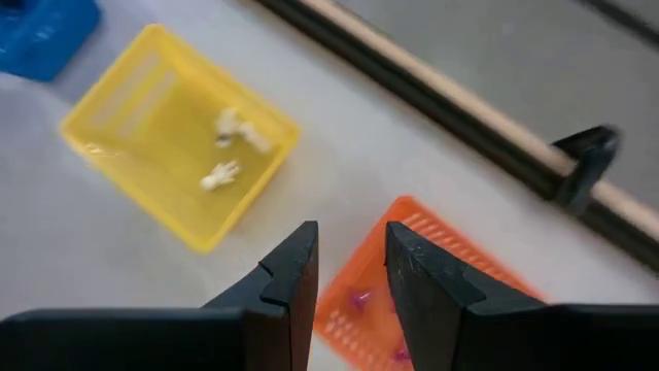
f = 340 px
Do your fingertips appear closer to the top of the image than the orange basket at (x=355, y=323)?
Yes.

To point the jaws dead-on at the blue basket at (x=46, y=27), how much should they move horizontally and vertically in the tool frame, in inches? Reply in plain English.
The in-plane displacement from the gripper axis to the blue basket at (x=46, y=27) amounts to 9.9 in left and 3.2 in up.

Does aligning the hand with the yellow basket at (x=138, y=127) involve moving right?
No.

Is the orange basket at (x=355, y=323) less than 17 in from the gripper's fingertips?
Yes.

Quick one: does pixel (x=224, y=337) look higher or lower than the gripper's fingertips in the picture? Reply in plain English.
In the picture, pixel (x=224, y=337) appears lower than the gripper's fingertips.

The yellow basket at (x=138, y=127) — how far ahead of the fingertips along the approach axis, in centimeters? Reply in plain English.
The forward distance from the fingertips along the approach axis to the yellow basket at (x=138, y=127) is 19.8 cm.

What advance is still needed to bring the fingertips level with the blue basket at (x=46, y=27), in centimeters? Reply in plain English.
Along the tool axis, the blue basket at (x=46, y=27) sits beyond the tool tip by 21.5 cm.

